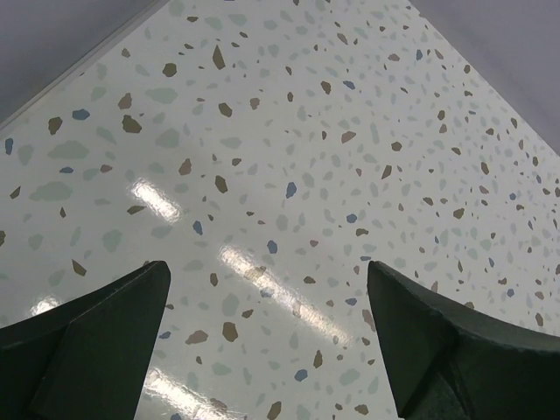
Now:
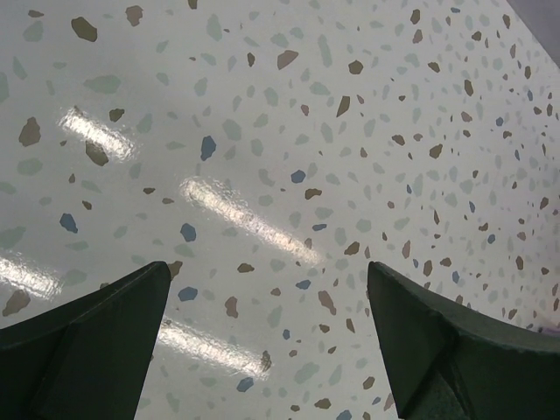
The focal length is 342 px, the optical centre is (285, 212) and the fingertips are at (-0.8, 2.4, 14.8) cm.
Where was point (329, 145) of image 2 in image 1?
[375, 199]
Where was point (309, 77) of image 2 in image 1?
[362, 150]
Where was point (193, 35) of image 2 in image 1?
[288, 117]
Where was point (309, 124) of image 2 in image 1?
[361, 182]
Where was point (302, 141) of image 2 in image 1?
[356, 193]
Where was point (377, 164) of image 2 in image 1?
[411, 217]
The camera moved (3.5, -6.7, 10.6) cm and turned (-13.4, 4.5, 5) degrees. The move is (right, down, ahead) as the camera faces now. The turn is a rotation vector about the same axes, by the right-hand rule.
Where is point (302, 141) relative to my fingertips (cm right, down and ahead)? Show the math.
Same point in image 1: (356, 193)
Lens distortion: small
With the camera's turn undone = (356, 193) rotated by (13.4, -4.5, -5) degrees = (325, 106)
Shift in y = 106 - 141 = -35 px
Pixels from centre = 106 - 212 = -106 px
Depth = (focal length · move down - pixels from centre · move ahead) / shift = (342 · (-6.7) - (-106) · 10.6) / (-35) = (-2291.4 - (-1123.6)) / (-35) = -1167.8 / (-35) = 33.4 cm
Right of the camera = (x - centre x) · depth / focal length = (302 - 285) · 33.4 / 342 = 1.7 cm
Down from the camera = (y - centre y) · depth / focal length = (141 - 212) · 33.4 / 342 = -6.9 cm
From the fingertips = (right, down, depth) - fingertips = (1.7, -6.9, 33.4) - (-0.8, 2.4, 14.8) = (2.5, -9.3, 18.6) cm
Would the fingertips close on that exact spot? no
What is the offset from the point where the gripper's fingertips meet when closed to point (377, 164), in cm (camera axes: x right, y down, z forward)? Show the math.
Same point in image 1: (411, 217)
Lens distortion: small
With the camera's turn undone = (411, 217) rotated by (13.4, -4.5, -5) degrees = (381, 127)
Shift in y = 127 - 164 = -37 px
Pixels from centre = 127 - 212 = -85 px
Depth = (focal length · move down - pixels from centre · move ahead) / shift = (342 · (-6.7) - (-85) · 10.6) / (-37) = (-2291.4 - (-901)) / (-37) = -1390.4 / (-37) = 37.6 cm
Right of the camera = (x - centre x) · depth / focal length = (377 - 285) · 37.6 / 342 = 10.1 cm
Down from the camera = (y - centre y) · depth / focal length = (164 - 212) · 37.6 / 342 = -5.3 cm
From the fingertips = (right, down, depth) - fingertips = (10.1, -5.3, 37.6) - (-0.8, 2.4, 14.8) = (10.9, -7.7, 22.8) cm
Would the fingertips close on that exact spot? no
